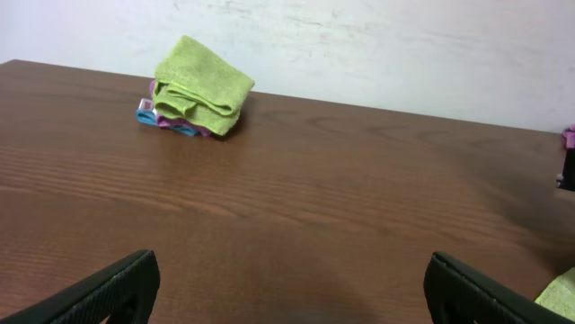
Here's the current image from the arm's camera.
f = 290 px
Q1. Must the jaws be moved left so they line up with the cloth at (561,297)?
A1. no

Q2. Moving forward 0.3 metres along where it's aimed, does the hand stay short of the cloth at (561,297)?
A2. no

